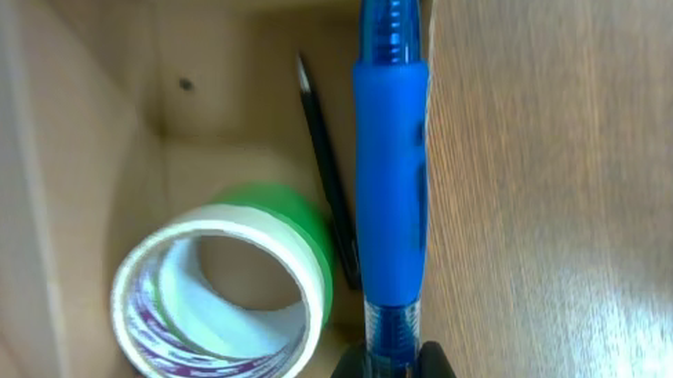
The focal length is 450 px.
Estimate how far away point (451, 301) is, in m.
0.286
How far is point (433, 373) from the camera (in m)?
0.076
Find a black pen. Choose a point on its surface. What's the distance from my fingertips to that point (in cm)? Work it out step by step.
Where the fingertips would meet: at (397, 366), depth ≈ 9.5 cm
Black pen: at (331, 180), depth ≈ 25.4 cm
Ahead = object depth - fingertip depth = 25.4 - 9.5 = 15.9 cm
Right of the fingertips ≈ -3.9 cm
Down from the fingertips ≈ -5.0 cm
Straight-line distance = √(ahead² + right² + down²) = √(15.9² + (-3.9)² + (-5.0)²) = 17.1 cm
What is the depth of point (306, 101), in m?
0.243
